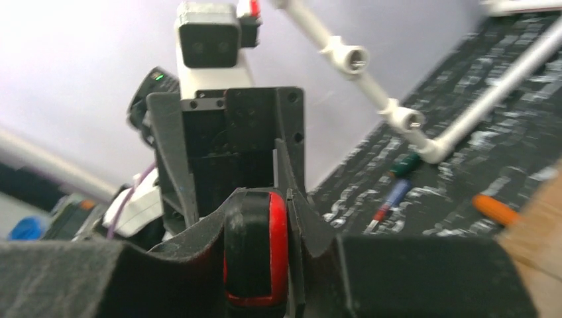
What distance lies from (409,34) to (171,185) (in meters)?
0.745

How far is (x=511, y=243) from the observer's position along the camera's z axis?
22.5cm

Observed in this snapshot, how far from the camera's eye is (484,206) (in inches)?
16.74

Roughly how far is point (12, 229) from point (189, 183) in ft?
7.859

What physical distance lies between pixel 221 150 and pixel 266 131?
0.039m

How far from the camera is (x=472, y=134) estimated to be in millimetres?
532

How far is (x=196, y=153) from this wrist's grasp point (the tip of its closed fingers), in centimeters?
9.0

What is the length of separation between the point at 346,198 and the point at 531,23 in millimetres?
521

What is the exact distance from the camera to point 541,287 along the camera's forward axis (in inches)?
7.48

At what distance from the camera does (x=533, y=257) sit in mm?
206

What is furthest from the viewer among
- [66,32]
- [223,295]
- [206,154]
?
[66,32]

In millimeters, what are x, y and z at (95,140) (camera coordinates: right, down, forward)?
(-449, -53, 689)

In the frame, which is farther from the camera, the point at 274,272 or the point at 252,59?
the point at 252,59

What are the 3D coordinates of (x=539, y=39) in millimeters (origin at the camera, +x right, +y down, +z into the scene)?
(491, -233, 541)

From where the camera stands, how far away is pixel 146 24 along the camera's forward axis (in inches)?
23.82

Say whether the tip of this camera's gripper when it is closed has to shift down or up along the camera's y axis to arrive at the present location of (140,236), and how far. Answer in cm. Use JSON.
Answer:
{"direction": "down", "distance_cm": 11.1}

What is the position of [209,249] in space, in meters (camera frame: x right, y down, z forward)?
(-0.018, 0.022, 0.072)

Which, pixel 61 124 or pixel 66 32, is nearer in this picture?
pixel 66 32

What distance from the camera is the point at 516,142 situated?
465mm

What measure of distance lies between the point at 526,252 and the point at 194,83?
0.283 metres

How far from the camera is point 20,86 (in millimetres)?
611

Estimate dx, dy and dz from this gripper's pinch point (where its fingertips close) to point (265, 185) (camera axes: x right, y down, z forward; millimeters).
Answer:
(-6, 2, 90)

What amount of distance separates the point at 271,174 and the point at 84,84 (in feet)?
1.993

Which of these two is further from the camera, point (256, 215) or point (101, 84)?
point (101, 84)

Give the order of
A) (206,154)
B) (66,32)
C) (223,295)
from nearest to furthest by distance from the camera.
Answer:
(223,295), (206,154), (66,32)

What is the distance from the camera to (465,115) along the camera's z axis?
1.767ft

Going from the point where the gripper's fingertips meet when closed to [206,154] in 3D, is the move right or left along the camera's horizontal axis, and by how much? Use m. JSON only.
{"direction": "left", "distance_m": 0.049}
